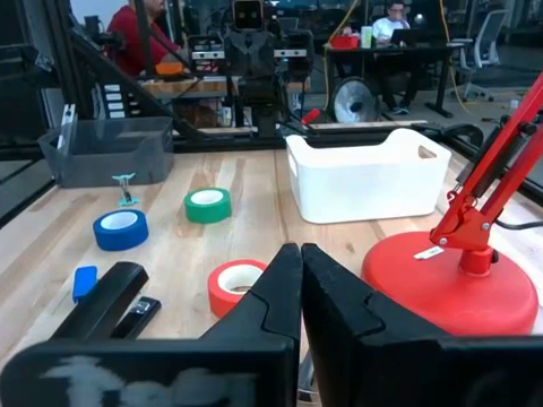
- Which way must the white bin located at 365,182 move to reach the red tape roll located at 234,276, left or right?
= left
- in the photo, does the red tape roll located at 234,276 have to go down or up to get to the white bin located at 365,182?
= up
